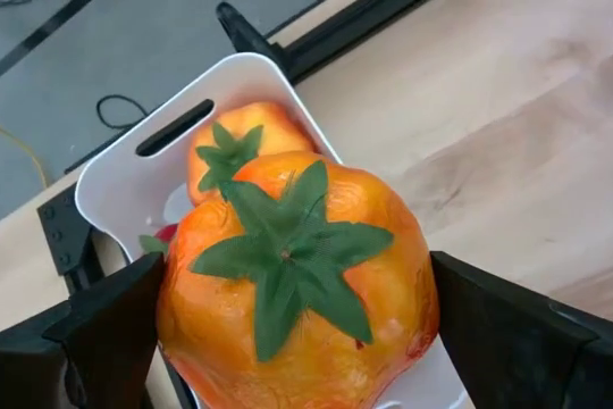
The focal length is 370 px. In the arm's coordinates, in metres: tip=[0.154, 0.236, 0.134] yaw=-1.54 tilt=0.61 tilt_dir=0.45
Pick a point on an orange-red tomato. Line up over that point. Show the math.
Orange-red tomato: pixel (292, 273)
Where the gripper would land: (296, 272)
Error right in the picture ≈ 0.005 m
Error up in the picture ≈ -0.001 m
Picture right, in the arm's axes = (cos(yaw), sin(yaw)) = (cos(-1.54), sin(-1.54)) = (0.031, -1.000)
Picture up, in the arm's axes = (-sin(yaw), cos(yaw)) = (1.000, 0.031)
Move = error right * picture right + error up * picture up = 0.005 * (0.031, -1.000) + (-0.001) * (1.000, 0.031) = (-0.001, -0.005) m
Target = tip + move = (0.154, 0.236) + (-0.001, -0.005) = (0.153, 0.231) m
Length of the move = sqrt((-0.001)^2 + (-0.005)^2) = 0.005 m
Lined up already (within 0.02 m)? 0.005 < 0.02, so yes
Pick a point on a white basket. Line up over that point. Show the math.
White basket: pixel (141, 153)
Where the gripper would land: (296, 272)
Error right in the picture ≈ -0.109 m
Error up in the picture ≈ 0.075 m
Picture right, in the arm's axes = (cos(yaw), sin(yaw)) = (cos(-1.54), sin(-1.54)) = (0.031, -1.000)
Picture up, in the arm's axes = (-sin(yaw), cos(yaw)) = (1.000, 0.031)
Move = error right * picture right + error up * picture up = -0.109 * (0.031, -1.000) + 0.075 * (1.000, 0.031) = (0.072, 0.111) m
Target = tip + move = (0.154, 0.236) + (0.072, 0.111) = (0.226, 0.347) m
Length of the move = sqrt(0.072^2 + 0.111^2) = 0.132 m
Lined up already (within 0.02 m)? 0.132 >= 0.02, so no
